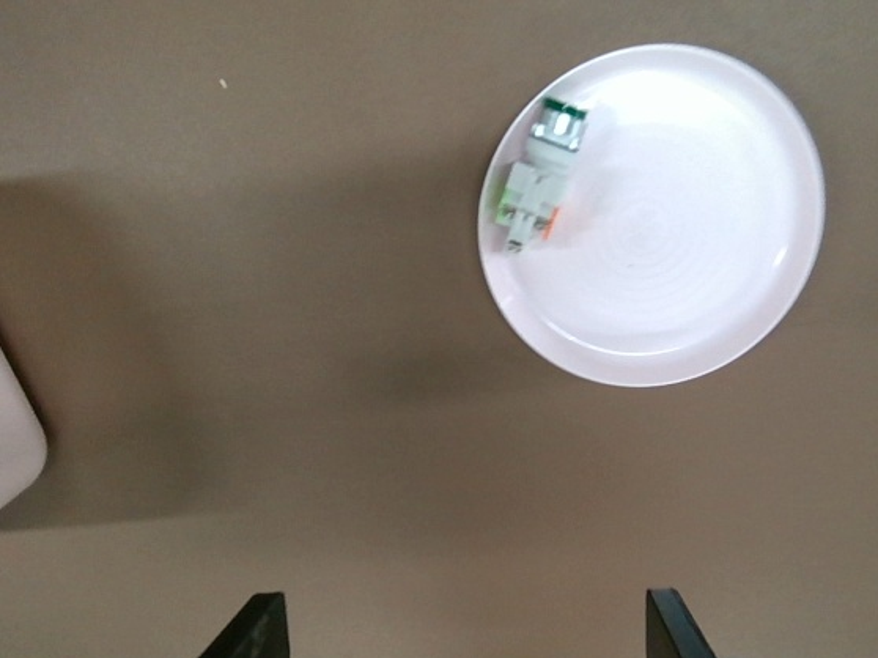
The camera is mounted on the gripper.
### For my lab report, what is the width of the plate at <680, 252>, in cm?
18.6 centimeters.

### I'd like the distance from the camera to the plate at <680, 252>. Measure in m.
0.351 meters.

